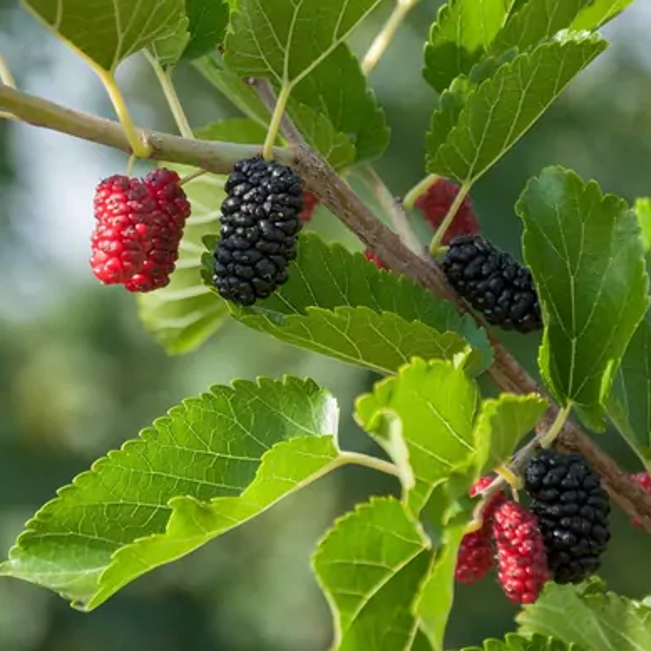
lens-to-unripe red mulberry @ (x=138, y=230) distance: 32.7 cm
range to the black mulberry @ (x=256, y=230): 32.4 cm
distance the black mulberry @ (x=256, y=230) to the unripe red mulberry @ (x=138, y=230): 2.0 cm
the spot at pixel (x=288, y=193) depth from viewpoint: 32.4 cm
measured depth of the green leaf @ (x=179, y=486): 32.5 cm
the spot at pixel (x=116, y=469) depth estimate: 32.5 cm
